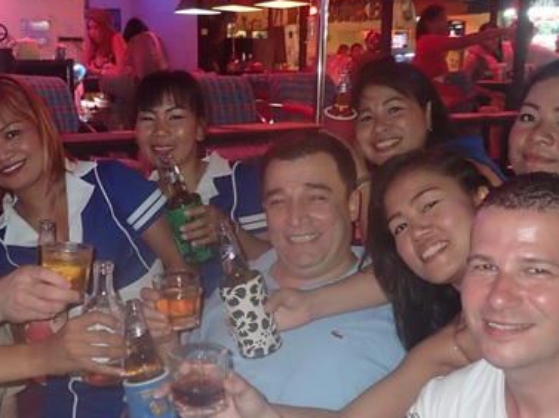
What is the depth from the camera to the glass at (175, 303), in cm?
134.0
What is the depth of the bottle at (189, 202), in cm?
160.0
